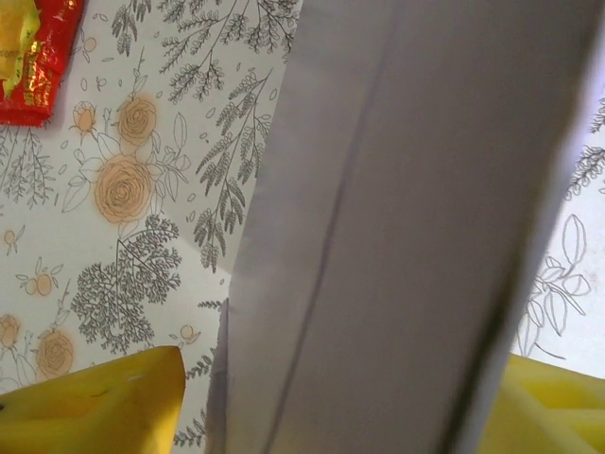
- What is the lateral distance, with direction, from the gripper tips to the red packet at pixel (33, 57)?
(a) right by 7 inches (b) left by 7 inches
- b
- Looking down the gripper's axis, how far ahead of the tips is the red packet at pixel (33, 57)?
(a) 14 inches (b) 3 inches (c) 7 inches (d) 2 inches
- c
